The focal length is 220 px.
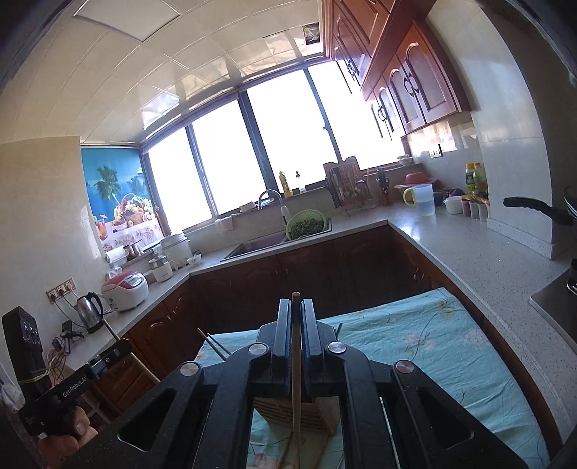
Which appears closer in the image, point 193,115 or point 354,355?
point 354,355

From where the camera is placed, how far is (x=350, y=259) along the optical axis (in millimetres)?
1322

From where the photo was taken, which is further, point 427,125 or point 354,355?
point 427,125

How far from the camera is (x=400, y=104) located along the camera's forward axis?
0.96m

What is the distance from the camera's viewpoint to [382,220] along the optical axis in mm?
1224

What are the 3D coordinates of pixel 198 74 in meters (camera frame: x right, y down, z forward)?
(-0.759, -1.379, 1.253)

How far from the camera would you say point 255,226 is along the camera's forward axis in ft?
6.25

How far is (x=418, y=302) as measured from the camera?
1.715 ft

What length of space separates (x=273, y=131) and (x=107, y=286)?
5.982 feet

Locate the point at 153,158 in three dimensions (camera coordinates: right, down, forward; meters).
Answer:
(-1.601, -1.014, 2.033)

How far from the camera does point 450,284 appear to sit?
53.2cm

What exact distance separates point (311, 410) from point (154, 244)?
7.618 feet

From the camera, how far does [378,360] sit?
40.4 cm

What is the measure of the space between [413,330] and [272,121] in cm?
197.7

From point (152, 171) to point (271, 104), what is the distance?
1516 millimetres

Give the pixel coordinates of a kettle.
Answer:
[88, 311]

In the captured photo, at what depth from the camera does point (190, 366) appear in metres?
0.07

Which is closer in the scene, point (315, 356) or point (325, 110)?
point (315, 356)

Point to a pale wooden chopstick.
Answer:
[296, 360]
